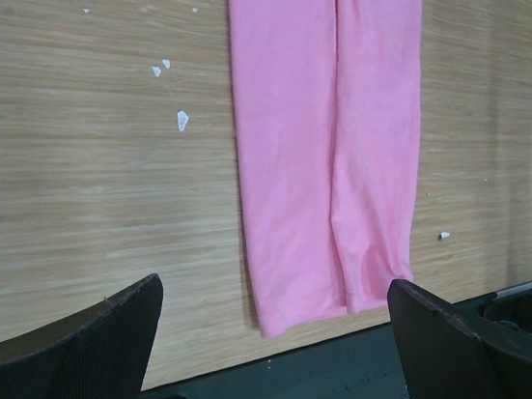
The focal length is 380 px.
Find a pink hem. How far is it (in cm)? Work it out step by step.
Position in the image: (291, 317)
Edge pixels: (317, 295), (324, 319)
Span in the image = √((324 - 317)² + (319 - 295)²) = 25 px
Physical span ≈ 2.7 cm
Distance = focal length × physical span / span in the image = 380 × 2.7 / 25 = 41.0 cm
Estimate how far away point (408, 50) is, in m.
0.42
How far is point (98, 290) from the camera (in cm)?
29.4
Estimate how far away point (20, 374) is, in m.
0.07
